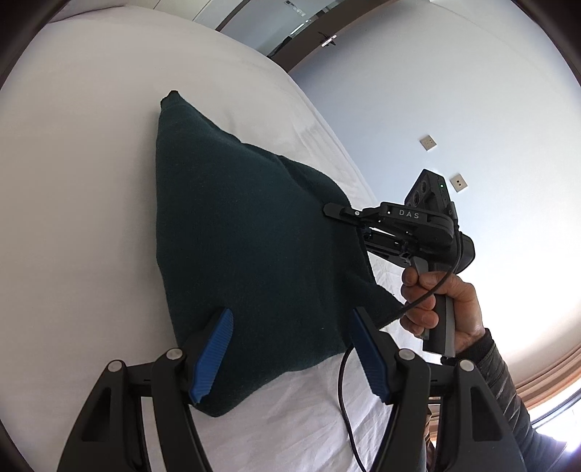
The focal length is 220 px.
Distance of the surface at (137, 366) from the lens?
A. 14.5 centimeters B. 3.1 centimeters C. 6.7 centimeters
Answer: C
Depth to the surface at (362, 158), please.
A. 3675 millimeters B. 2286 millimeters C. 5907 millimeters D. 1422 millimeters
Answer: D
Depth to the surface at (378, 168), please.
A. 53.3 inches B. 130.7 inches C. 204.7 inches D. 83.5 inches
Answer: A
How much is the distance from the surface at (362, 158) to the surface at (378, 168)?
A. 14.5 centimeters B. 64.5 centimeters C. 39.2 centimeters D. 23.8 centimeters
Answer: A
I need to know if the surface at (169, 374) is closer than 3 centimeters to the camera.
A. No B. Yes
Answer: A
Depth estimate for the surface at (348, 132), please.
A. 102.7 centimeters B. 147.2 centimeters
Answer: B
